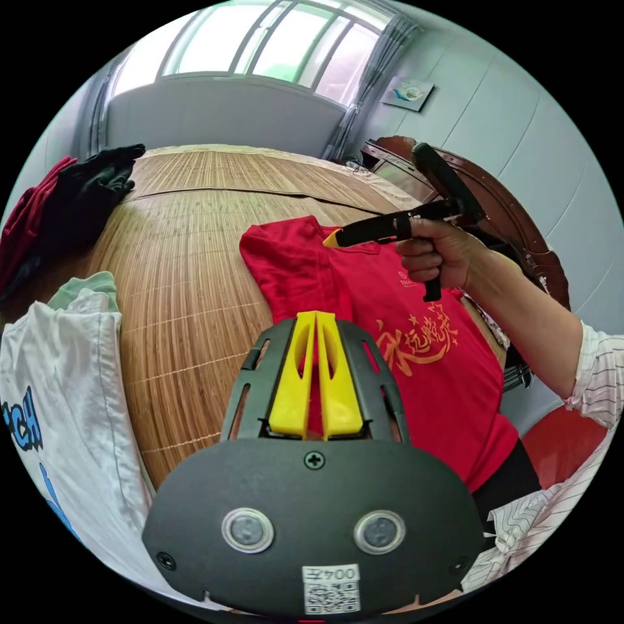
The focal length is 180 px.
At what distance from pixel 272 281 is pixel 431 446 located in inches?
12.54

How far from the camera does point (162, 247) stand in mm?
221

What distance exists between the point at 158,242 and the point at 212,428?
291 mm

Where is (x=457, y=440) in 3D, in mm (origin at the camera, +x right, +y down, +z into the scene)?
(227, 195, 197)

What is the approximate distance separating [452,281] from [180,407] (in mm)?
329

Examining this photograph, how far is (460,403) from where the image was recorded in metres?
0.240

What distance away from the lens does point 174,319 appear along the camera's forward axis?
0.572 feet

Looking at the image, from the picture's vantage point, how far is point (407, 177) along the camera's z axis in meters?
1.147

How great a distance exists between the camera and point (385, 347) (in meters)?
0.259

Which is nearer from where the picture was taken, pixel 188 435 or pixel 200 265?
pixel 188 435

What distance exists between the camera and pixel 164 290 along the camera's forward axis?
0.187 meters

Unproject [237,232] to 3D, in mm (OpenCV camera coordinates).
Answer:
(-138, -153, 294)

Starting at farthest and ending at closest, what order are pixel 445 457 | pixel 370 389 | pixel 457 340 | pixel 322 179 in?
pixel 322 179, pixel 457 340, pixel 445 457, pixel 370 389

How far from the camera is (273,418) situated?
6.3 cm

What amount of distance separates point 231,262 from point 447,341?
17.25 inches

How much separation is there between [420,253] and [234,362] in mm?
235

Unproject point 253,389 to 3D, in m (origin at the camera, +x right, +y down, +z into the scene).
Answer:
(-0.026, 0.030, 0.072)

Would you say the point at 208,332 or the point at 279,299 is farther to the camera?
the point at 279,299

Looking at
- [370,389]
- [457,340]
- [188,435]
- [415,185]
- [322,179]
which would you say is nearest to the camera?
[370,389]

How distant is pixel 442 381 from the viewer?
0.841 feet

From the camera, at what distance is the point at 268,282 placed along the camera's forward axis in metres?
0.237

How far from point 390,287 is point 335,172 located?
108.5 cm

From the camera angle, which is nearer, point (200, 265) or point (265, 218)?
point (200, 265)
